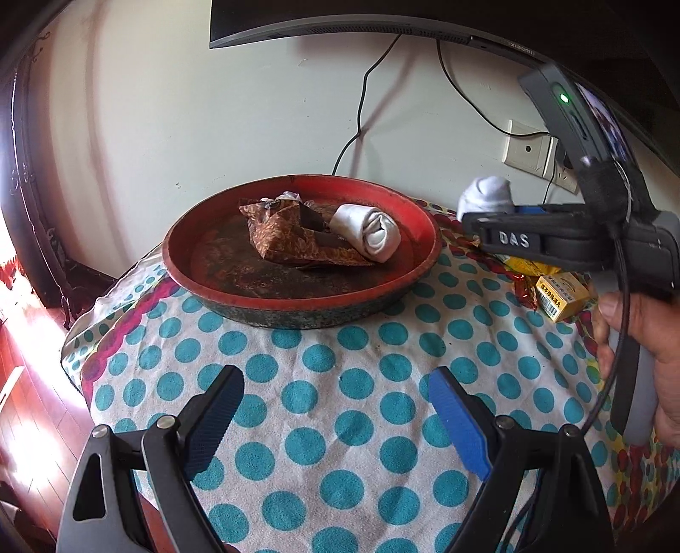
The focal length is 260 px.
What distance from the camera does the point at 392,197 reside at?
37.1 centimetres

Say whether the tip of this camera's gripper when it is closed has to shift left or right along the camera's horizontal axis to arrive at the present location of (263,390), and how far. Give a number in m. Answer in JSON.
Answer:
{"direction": "left", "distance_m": 0.049}

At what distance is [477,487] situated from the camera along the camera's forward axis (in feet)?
0.367

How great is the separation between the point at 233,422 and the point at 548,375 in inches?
10.11

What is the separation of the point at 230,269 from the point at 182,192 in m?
0.501

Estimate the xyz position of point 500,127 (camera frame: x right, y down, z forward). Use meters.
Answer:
(0.281, -0.283, 0.312)

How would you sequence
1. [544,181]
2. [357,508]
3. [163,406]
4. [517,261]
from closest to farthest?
[357,508] → [163,406] → [517,261] → [544,181]

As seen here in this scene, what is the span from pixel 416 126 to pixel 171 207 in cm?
67.8

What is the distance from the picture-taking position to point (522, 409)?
0.150m

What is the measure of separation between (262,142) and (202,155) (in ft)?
0.571

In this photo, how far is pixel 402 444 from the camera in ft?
0.457

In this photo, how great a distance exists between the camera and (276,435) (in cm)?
14.2

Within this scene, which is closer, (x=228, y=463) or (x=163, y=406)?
(x=228, y=463)

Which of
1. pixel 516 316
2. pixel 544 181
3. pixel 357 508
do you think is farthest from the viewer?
pixel 544 181

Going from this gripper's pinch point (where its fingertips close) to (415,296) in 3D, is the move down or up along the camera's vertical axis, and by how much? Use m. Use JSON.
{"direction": "up", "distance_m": 0.032}

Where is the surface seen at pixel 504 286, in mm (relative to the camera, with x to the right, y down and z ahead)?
(199, -8, 264)

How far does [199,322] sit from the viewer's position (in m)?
0.209

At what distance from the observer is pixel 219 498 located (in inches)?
4.15

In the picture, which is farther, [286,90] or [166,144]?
[166,144]

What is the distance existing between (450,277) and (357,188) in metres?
0.224

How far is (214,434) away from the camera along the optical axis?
7.6cm

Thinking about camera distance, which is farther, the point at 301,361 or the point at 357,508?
the point at 301,361

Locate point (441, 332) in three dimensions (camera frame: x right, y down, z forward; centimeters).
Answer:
(9.1, 3.4, 21.2)

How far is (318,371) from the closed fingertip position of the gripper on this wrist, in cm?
5.4

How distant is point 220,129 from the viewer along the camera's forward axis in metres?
0.453

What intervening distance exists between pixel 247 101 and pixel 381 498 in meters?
0.615

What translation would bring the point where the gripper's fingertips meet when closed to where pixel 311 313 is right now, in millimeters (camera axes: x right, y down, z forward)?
(-17, -20, 57)
